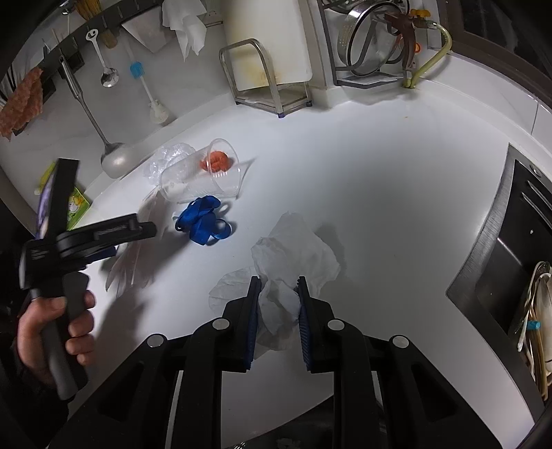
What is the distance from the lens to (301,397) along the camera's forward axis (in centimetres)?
11.4

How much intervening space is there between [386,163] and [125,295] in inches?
13.92

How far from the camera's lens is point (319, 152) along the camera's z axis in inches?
10.34

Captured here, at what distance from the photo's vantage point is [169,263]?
8.29 inches

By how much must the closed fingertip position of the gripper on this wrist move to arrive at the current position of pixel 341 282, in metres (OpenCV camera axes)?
(0.049, 0.000, 0.028)

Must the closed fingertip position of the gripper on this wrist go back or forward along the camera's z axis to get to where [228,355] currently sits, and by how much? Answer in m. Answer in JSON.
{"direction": "back", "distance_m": 0.065}

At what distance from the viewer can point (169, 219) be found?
25.5cm

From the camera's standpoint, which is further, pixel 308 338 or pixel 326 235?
pixel 326 235

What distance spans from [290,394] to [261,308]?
0.248 feet

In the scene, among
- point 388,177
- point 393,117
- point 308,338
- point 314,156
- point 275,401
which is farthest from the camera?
point 393,117

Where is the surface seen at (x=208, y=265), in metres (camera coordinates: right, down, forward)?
(-0.066, 0.029, 0.196)

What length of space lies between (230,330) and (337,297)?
101 millimetres

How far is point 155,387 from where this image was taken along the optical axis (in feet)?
0.144

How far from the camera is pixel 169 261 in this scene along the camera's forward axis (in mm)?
211

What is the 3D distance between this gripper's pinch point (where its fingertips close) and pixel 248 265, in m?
0.064

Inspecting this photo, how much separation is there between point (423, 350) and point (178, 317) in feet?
0.672

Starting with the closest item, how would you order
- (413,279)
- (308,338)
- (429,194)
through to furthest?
(308,338), (413,279), (429,194)

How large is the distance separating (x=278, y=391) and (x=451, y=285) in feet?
0.519

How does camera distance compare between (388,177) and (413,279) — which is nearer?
(413,279)

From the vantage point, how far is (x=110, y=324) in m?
0.178

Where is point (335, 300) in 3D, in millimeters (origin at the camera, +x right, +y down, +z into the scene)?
(44, 49, 150)

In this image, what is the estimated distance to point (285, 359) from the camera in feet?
0.435

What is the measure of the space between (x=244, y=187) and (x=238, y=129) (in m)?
0.192

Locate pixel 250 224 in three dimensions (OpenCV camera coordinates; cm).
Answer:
(-2.7, -1.1, 21.4)

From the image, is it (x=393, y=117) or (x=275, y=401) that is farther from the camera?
(x=393, y=117)

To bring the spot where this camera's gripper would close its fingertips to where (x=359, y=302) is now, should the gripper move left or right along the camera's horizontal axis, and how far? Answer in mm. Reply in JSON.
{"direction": "right", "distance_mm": 60}

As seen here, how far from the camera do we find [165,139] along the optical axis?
0.448m
